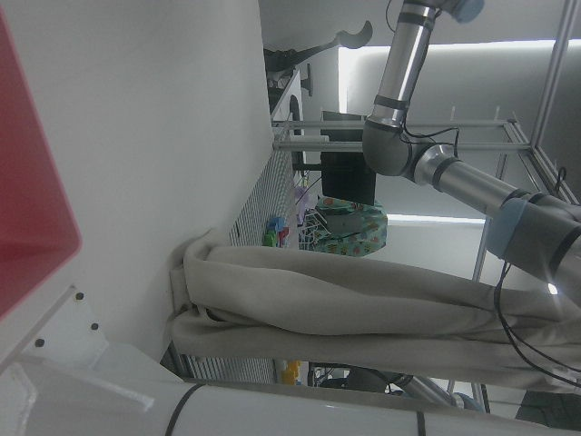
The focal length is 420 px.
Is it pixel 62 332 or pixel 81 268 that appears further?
pixel 81 268

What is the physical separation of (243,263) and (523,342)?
1.782 ft

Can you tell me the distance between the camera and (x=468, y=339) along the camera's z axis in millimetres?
812

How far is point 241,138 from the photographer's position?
1.231 meters

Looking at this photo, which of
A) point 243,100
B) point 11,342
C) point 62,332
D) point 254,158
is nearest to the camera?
point 11,342

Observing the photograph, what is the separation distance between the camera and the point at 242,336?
0.825 meters

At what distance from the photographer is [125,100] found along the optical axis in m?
0.672

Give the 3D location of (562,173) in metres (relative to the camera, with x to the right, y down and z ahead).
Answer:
(0.724, -0.113, 1.123)

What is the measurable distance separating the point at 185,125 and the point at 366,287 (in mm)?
504

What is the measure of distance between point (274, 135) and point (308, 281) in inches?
39.17

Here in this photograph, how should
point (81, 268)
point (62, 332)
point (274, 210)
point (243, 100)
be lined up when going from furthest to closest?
1. point (274, 210)
2. point (243, 100)
3. point (81, 268)
4. point (62, 332)

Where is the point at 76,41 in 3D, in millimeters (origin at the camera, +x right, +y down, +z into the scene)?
(-287, -233, 557)

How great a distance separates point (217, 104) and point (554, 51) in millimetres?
1015

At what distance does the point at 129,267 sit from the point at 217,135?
1.532 ft

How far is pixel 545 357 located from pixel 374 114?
0.623 metres

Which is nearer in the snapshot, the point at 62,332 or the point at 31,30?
the point at 31,30

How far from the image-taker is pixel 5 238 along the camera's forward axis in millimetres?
442

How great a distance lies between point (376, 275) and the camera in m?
0.852

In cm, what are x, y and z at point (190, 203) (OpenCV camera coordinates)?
(-22.4, -2.9, 91.4)

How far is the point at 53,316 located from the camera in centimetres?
52.0

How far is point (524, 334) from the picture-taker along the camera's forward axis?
30.48 inches

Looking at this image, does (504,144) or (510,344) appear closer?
(510,344)

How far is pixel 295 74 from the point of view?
2.343 m
